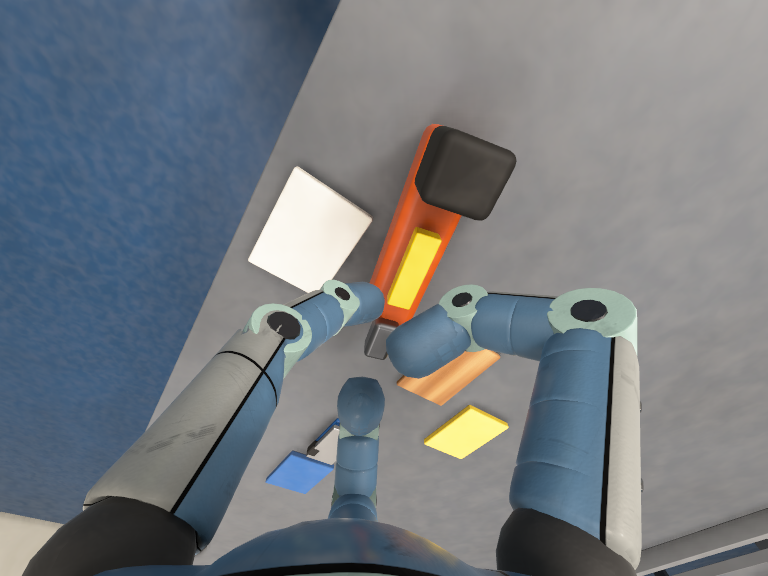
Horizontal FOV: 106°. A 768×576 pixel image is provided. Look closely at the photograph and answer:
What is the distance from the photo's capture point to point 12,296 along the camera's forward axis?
1.37 metres

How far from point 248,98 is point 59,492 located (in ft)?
11.22

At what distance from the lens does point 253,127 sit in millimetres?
1017

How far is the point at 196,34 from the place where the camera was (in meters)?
0.89

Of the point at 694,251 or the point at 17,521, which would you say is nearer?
the point at 694,251

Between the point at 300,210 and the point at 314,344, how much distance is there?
23.4 centimetres

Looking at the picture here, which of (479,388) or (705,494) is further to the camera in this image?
(705,494)

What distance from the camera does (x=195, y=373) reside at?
16.99 inches

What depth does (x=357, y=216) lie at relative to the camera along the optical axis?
0.981 feet

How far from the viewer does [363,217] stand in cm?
30.0

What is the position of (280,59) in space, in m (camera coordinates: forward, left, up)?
(0.920, 0.326, 0.719)

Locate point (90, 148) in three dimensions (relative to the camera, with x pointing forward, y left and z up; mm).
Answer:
(1045, 1051, 499)

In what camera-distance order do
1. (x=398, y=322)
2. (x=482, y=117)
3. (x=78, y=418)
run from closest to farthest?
(x=482, y=117) < (x=398, y=322) < (x=78, y=418)

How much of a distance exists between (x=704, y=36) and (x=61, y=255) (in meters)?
1.95

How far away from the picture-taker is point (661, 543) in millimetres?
799

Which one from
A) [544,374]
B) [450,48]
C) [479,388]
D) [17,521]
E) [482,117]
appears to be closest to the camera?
[544,374]

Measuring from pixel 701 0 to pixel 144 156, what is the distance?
4.648 ft

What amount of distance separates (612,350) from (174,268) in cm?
158.5

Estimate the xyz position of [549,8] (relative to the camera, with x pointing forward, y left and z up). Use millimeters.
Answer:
(226, -128, 216)

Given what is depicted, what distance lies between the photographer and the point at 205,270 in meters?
1.31

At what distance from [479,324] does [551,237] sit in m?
0.29

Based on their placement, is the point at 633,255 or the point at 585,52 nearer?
the point at 585,52

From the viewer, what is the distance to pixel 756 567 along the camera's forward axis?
1332 mm
